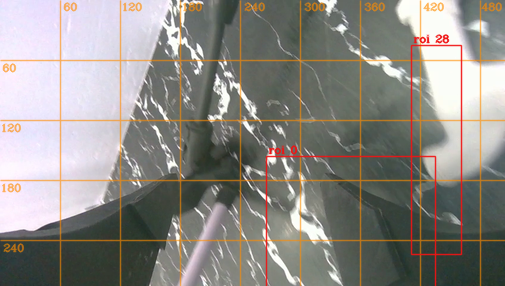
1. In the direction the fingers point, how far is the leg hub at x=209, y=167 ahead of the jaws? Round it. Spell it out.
Five centimetres.
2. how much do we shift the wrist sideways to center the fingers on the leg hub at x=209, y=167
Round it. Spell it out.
Left: three centimetres.
